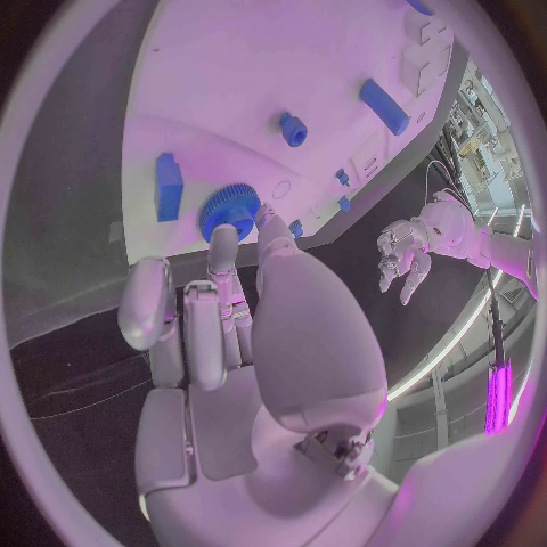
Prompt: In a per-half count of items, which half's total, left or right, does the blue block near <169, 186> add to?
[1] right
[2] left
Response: 2

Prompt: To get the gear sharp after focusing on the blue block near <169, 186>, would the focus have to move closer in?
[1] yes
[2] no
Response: 2

